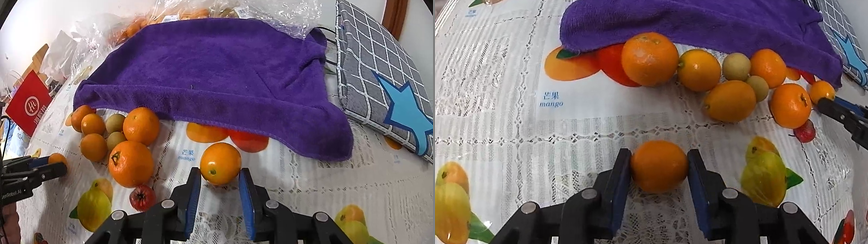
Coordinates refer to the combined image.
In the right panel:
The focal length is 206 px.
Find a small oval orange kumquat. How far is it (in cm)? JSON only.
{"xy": [659, 167], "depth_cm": 10.3}
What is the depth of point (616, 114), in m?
0.14
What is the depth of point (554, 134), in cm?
11.9
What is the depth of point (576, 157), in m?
0.12
